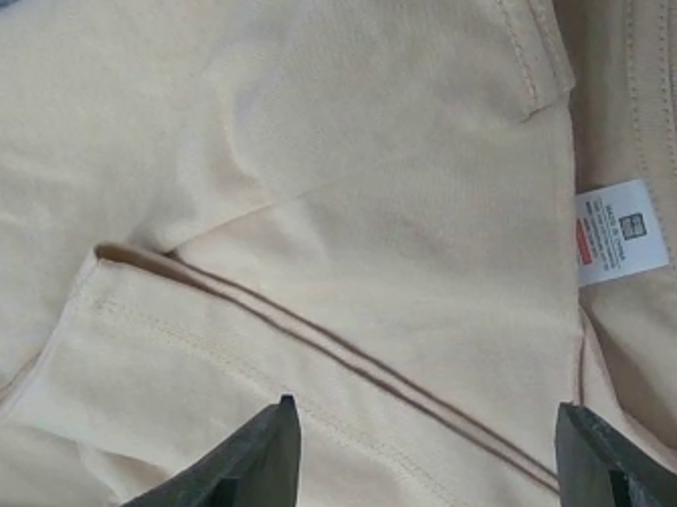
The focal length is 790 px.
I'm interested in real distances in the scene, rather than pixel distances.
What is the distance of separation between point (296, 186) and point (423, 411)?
0.077 meters

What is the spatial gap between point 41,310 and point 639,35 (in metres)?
0.215

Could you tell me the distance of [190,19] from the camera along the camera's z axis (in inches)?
9.21

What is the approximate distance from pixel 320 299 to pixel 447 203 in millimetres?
50

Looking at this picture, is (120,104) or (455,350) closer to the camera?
(455,350)

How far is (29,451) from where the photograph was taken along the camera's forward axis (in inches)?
12.11

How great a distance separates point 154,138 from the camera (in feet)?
0.822

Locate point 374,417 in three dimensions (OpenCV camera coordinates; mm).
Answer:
(11, 50, 238)

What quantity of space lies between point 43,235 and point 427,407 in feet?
0.465

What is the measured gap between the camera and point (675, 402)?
204 millimetres

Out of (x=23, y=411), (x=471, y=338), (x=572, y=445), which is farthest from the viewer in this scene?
(x=23, y=411)

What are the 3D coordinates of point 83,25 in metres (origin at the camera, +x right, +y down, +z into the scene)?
(-0.074, -0.067, 0.248)

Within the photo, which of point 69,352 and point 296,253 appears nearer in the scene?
point 296,253

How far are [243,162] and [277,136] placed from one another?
0.049ft

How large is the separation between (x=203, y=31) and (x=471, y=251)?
3.88 inches

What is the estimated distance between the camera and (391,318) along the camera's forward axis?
0.226m

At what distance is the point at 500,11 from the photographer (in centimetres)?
17.3

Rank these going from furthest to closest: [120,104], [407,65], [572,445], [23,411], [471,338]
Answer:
[23,411], [120,104], [471,338], [407,65], [572,445]

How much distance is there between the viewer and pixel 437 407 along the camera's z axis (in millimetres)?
232

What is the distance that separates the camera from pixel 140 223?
10.05 inches

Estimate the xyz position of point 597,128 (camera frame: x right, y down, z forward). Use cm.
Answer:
(6.5, -3.2, 19.6)

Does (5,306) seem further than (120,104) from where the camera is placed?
Yes

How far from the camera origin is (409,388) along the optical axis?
0.233 meters
